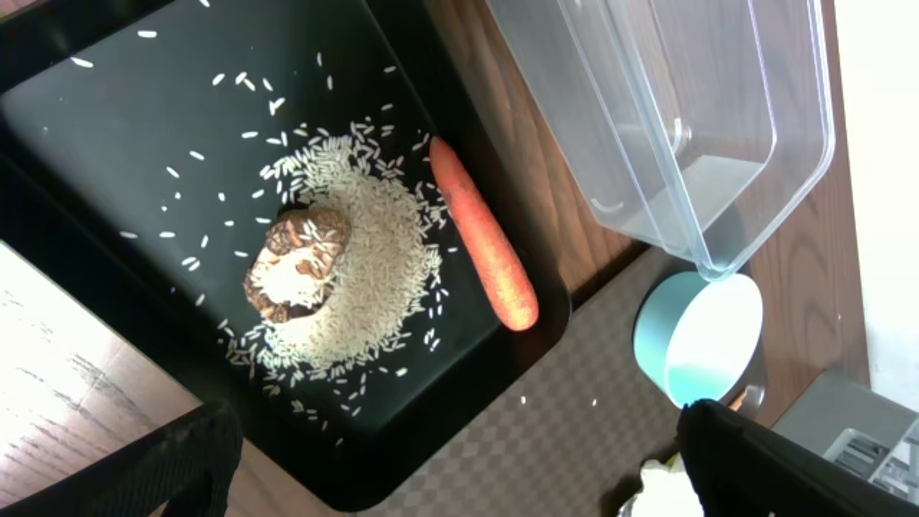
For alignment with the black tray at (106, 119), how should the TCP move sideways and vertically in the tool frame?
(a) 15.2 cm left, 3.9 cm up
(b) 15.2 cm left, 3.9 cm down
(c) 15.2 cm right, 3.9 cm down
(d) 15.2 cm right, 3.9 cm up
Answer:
a
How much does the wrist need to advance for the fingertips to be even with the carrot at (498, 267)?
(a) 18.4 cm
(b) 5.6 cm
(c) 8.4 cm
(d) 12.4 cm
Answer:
a
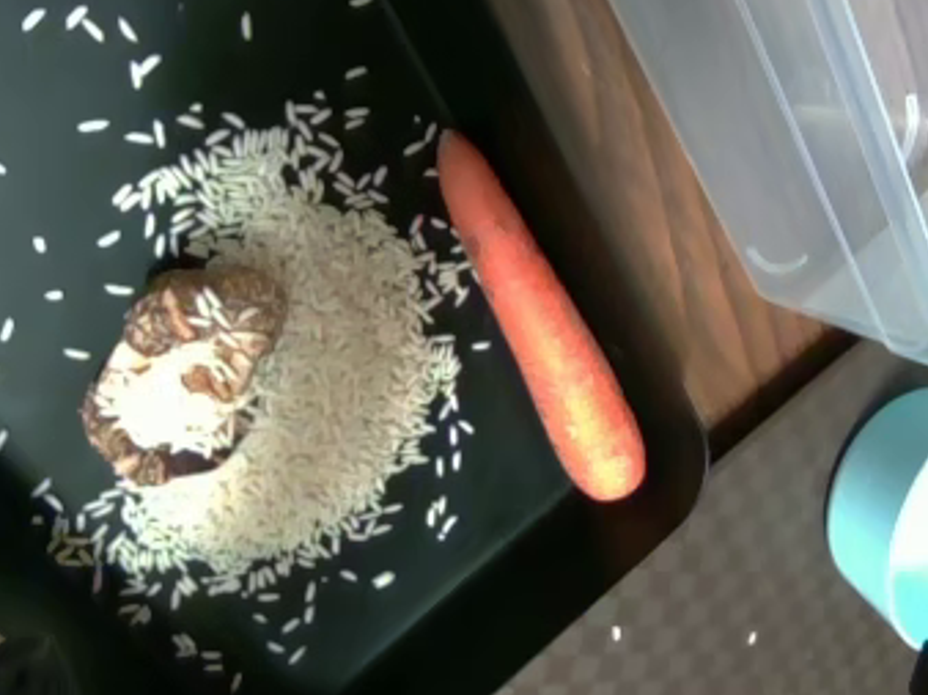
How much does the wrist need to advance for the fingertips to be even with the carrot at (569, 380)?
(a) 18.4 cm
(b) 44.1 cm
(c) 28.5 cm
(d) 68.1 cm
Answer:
a
